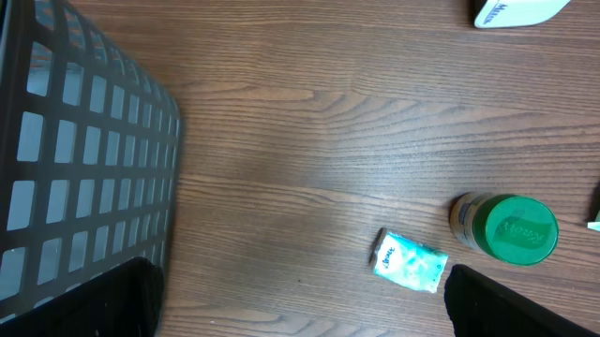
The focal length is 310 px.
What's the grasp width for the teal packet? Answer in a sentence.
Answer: That'd be about 0.050 m.
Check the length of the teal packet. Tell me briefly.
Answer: 0.077 m or so.
